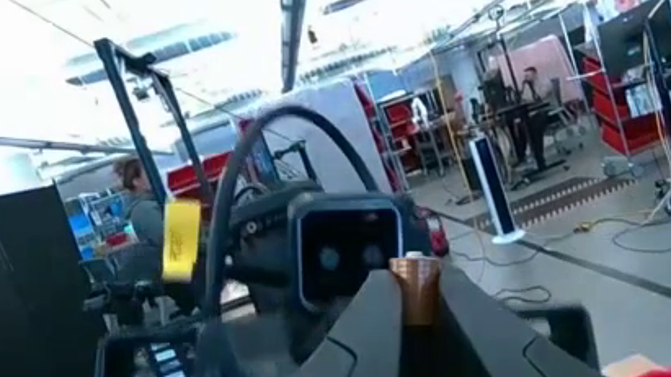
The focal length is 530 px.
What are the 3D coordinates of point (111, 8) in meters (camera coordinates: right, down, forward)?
(-1.859, -1.495, 4.573)

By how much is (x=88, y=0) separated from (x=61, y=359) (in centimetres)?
279.1

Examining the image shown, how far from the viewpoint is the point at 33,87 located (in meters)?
4.507

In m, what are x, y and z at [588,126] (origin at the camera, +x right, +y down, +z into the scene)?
(2.864, -0.700, 5.864)

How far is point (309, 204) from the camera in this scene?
21.8 centimetres

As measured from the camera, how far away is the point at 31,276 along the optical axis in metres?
3.370

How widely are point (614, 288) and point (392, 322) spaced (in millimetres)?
3871

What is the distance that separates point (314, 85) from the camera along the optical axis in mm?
5704

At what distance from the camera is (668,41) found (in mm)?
4338

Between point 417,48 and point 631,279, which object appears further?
point 417,48

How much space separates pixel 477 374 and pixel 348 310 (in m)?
0.025

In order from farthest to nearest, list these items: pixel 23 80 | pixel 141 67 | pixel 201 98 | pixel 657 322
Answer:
pixel 201 98, pixel 23 80, pixel 657 322, pixel 141 67

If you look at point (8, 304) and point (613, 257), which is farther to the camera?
point (613, 257)

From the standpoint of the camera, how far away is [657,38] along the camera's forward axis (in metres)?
4.362

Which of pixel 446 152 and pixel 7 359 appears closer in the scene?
pixel 7 359

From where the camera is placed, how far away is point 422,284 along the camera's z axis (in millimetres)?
102

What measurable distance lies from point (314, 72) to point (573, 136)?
3.014m

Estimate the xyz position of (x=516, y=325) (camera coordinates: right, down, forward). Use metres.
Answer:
(0.028, 0.021, 0.079)

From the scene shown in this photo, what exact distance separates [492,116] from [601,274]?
8.628 feet

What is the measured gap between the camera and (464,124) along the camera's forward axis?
588.3cm

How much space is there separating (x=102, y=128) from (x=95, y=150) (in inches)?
8.21

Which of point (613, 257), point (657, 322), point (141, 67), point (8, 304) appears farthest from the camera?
point (613, 257)

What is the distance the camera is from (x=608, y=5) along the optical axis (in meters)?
5.524
